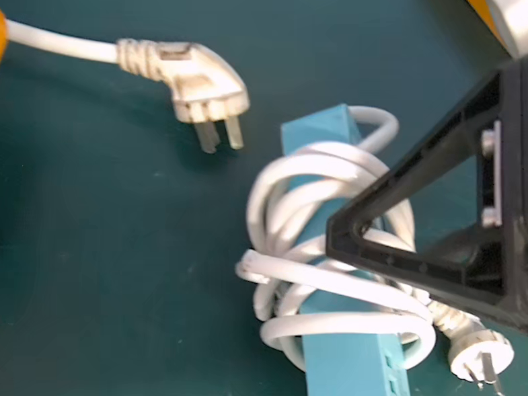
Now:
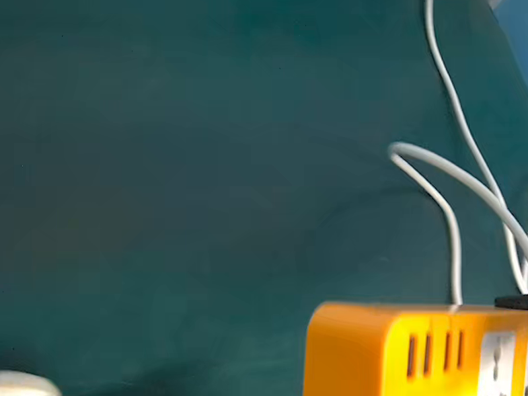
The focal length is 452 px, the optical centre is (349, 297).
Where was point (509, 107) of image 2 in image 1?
out of view
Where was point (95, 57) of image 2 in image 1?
out of view
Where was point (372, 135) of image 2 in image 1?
out of view
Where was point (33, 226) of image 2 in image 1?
out of view
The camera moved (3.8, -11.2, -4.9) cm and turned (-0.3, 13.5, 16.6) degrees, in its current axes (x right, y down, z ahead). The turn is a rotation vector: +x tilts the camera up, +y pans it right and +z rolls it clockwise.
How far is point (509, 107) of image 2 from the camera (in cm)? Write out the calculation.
Match in image 1: out of view, so can't triangulate
Depth ≈ 60.4 cm
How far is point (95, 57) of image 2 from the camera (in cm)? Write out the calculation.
Match in image 1: out of view, so can't triangulate
Depth ≈ 32.2 cm
